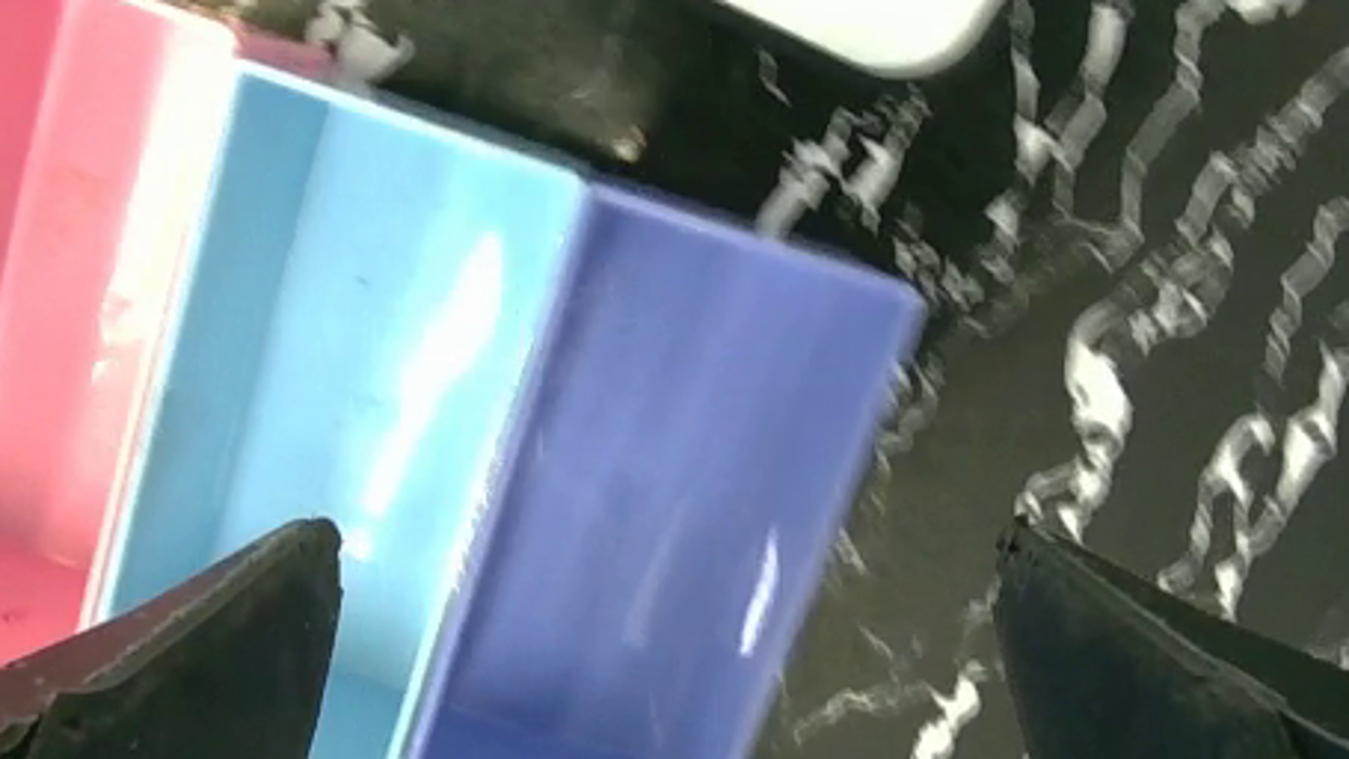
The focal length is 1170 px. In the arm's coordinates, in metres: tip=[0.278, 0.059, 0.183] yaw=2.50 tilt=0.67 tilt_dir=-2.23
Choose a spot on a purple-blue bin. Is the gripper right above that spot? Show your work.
Purple-blue bin: at (704, 413)
Spot straight below the gripper: (659, 347)
Offset right in the image ≈ 0.012 m
Offset up in the image ≈ -0.020 m
Image right, in the arm's axes = (cos(yaw), sin(yaw)) = (cos(2.50), sin(2.50)) = (-0.801, 0.598)
Image up, in the arm's axes = (-sin(yaw), cos(yaw)) = (-0.598, -0.801)
Move = offset right · image right + offset up · image up = 0.012 · (-0.801, 0.598) + (-0.020) · (-0.598, -0.801) = (0.002, 0.023) m
Goal = tip + move = (0.278, 0.059) + (0.002, 0.023) = (0.280, 0.082) m
Distance to move = √(0.002² + 0.023²) = 0.023 m
Lined up (within 0.02 m)? 0.023 ≥ 0.02, so no
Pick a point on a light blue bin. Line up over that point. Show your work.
Light blue bin: at (380, 259)
Spot straight below the gripper: (659, 347)
Offset right in the image ≈ -0.074 m
Offset up in the image ≈ 0.025 m
Image right, in the arm's axes = (cos(yaw), sin(yaw)) = (cos(2.50), sin(2.50)) = (-0.801, 0.598)
Image up, in the arm's axes = (-sin(yaw), cos(yaw)) = (-0.598, -0.801)
Move = offset right · image right + offset up · image up = -0.074 · (-0.801, 0.598) + 0.025 · (-0.598, -0.801) = (0.044, -0.064) m
Goal = tip + move = (0.278, 0.059) + (0.044, -0.064) = (0.322, -0.005) m
Distance to move = √(0.044² + (-0.064)²) = 0.078 m
Lined up to begin with (within 0.02 m)? 0.078 ≥ 0.02, so no
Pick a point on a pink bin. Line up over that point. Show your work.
Pink bin: at (31, 111)
Spot straight below the gripper: (659, 347)
Offset right in the image ≈ -0.159 m
Offset up in the image ≈ 0.065 m
Image right, in the arm's axes = (cos(yaw), sin(yaw)) = (cos(2.50), sin(2.50)) = (-0.801, 0.598)
Image up, in the arm's axes = (-sin(yaw), cos(yaw)) = (-0.598, -0.801)
Move = offset right · image right + offset up · image up = -0.159 · (-0.801, 0.598) + 0.065 · (-0.598, -0.801) = (0.088, -0.147) m
Goal = tip + move = (0.278, 0.059) + (0.088, -0.147) = (0.366, -0.088) m
Distance to move = √(0.088² + (-0.147)²) = 0.171 m
Lined up to begin with (within 0.02 m)? 0.171 ≥ 0.02, so no
